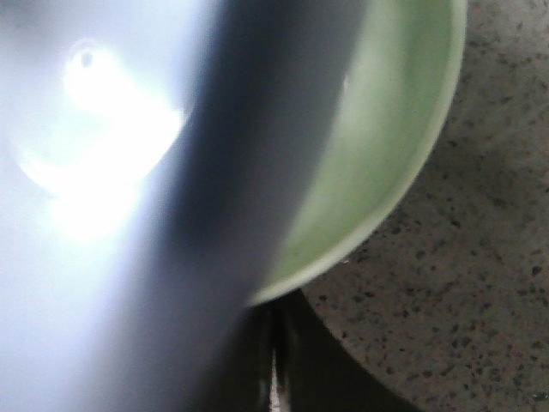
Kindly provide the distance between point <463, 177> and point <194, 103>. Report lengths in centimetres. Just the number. 9.3
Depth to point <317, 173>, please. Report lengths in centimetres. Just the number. 13.2
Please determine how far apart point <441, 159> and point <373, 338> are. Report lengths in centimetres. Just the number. 6.3
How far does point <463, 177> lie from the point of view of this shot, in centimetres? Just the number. 13.6
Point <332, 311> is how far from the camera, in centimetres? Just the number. 14.4
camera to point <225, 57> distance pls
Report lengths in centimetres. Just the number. 14.5
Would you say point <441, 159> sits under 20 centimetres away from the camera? yes
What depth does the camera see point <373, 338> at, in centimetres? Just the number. 14.0
